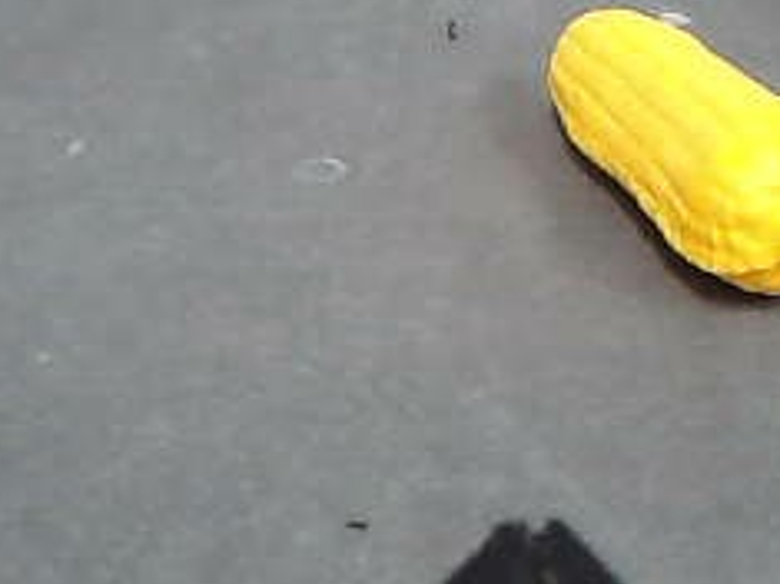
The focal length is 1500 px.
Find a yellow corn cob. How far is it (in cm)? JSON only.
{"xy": [705, 150], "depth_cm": 36.9}
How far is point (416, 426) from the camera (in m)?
0.335
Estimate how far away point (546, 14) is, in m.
0.525
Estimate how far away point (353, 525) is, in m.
0.308
